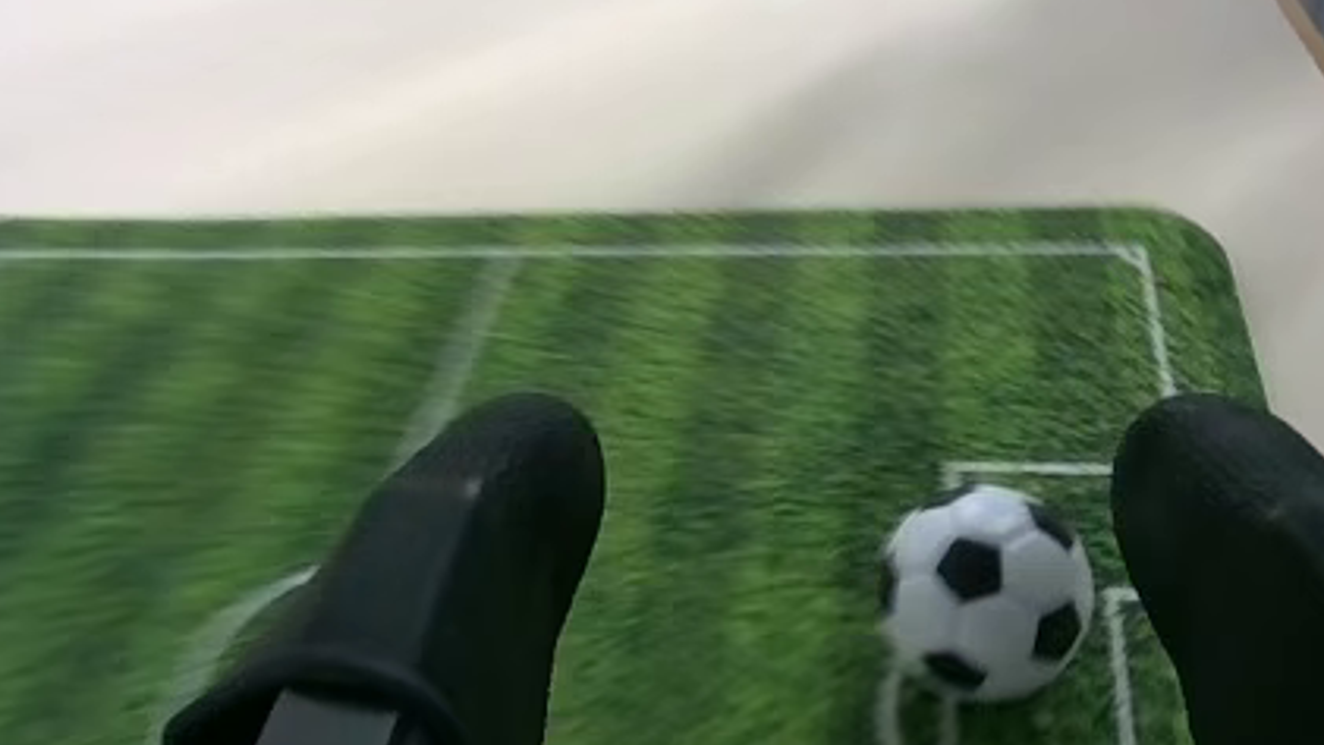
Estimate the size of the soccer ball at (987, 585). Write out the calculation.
Actual span: about 2.4 cm
Edges: (987, 485), (987, 699)
Span in pixels = 699 - 485 = 214 px
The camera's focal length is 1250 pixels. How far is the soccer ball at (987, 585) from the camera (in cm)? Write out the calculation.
Distance from the camera = focal length * actual span / span in pixels = 1250 * 2.4 / 214 = 14.0 cm
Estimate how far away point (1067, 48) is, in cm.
27.2
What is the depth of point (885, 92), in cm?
26.7
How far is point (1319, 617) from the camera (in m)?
0.073
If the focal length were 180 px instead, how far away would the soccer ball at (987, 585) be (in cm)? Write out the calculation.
Distance from the camera = focal length * actual span / span in pixels = 180 * 2.4 / 214 = 2.0 cm
